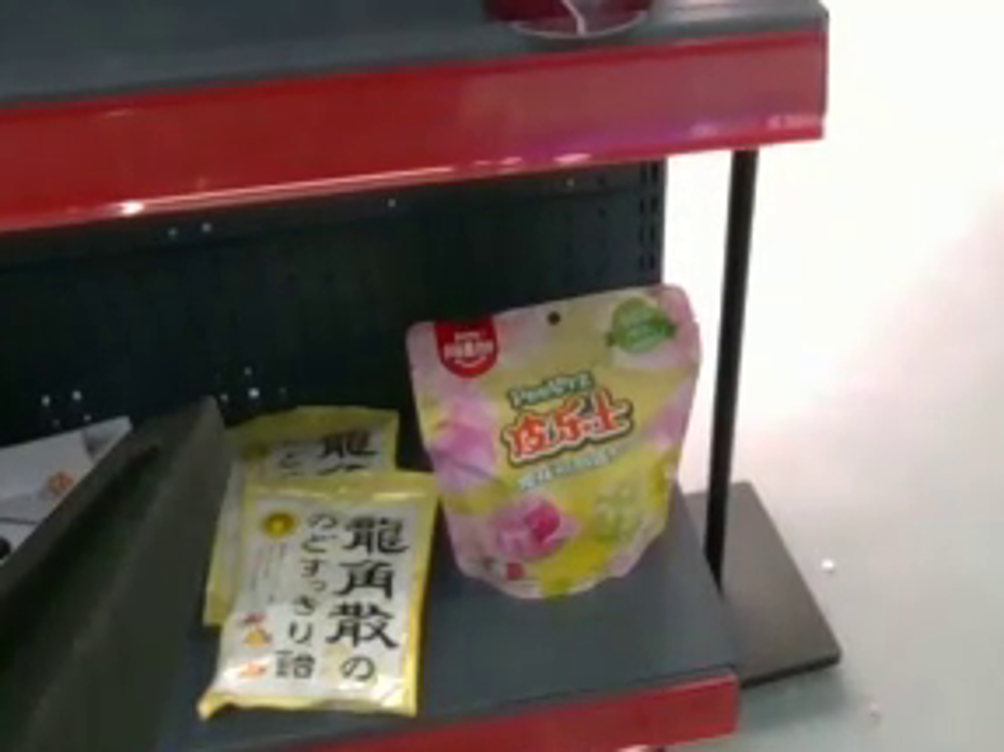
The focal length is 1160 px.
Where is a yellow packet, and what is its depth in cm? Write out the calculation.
Position in the image: (323, 617)
Endpoints: (236, 587), (420, 605)
Size in pixels = √((420 − 236)² + (605 − 587)²) = 185 px
Physical size ≈ 11.9 cm
Depth = focal length × physical size / size in pixels = 1160 × 11.9 / 185 = 74.6 cm
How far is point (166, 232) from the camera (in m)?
0.77
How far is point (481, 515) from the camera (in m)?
0.73
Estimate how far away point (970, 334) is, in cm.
181.2
